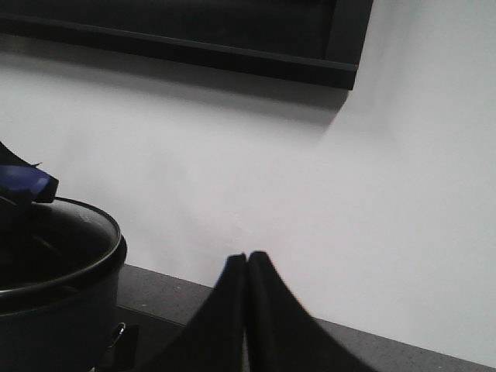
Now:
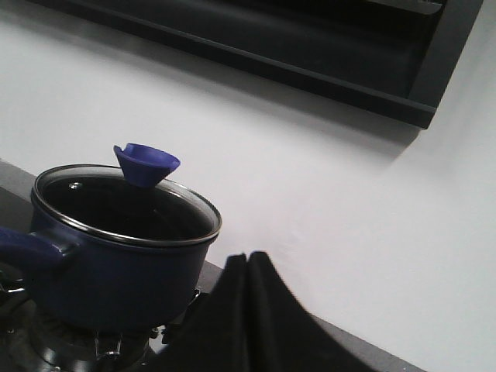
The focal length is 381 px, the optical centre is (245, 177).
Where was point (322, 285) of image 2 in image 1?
hidden
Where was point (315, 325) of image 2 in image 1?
on the gripper
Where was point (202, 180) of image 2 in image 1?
[128, 186]
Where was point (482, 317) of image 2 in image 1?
[443, 277]
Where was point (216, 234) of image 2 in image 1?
[121, 261]
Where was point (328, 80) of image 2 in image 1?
[236, 53]
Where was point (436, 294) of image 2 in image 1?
[393, 261]
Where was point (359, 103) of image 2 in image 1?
[275, 73]
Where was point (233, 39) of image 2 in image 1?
[124, 21]
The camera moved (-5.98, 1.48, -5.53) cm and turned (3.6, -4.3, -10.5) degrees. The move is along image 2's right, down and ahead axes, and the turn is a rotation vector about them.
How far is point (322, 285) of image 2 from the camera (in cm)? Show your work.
Same point in image 1: hidden, so can't triangulate
Depth ≈ 56.5 cm
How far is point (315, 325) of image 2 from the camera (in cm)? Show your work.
Same point in image 1: it moves with the camera, so can't triangulate
Depth ≈ 7.1 cm
